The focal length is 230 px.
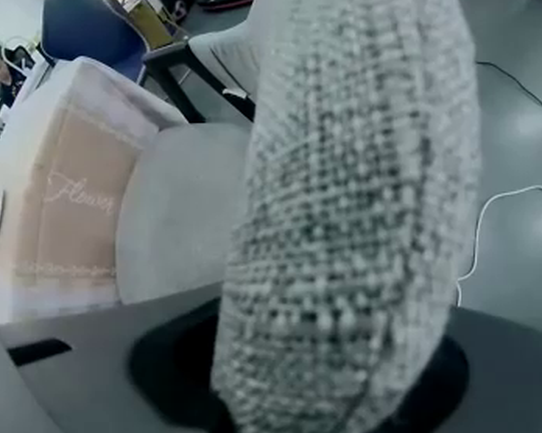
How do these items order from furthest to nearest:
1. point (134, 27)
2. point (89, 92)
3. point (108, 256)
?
point (134, 27)
point (108, 256)
point (89, 92)

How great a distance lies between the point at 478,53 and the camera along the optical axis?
0.632 meters

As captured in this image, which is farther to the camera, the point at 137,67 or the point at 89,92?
the point at 137,67

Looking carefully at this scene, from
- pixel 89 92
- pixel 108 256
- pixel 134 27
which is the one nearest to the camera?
pixel 89 92

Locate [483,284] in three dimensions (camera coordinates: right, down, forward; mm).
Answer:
(658, 252, 581)

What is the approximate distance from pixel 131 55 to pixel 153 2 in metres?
0.904

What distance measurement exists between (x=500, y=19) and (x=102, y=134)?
1.745 m

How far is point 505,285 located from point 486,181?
0.359 meters

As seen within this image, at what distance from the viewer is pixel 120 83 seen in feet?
1.561

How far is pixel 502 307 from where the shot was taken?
545 mm

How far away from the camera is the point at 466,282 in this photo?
0.604 m

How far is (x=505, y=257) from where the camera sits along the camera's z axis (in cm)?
56.1

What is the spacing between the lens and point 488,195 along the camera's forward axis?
23.72 inches

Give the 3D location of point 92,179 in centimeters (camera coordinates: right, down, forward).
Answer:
(-39.9, -6.4, 46.6)

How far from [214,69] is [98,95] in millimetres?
401

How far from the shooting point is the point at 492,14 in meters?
0.600

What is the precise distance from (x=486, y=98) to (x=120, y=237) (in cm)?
129.0

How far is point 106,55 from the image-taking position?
0.649 metres

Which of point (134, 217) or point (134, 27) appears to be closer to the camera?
point (134, 217)

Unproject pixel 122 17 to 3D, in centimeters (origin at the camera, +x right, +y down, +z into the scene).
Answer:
(-49.7, -58.6, 52.0)

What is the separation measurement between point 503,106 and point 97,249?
1387 mm

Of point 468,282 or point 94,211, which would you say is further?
point 468,282

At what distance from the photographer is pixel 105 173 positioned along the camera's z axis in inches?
19.45
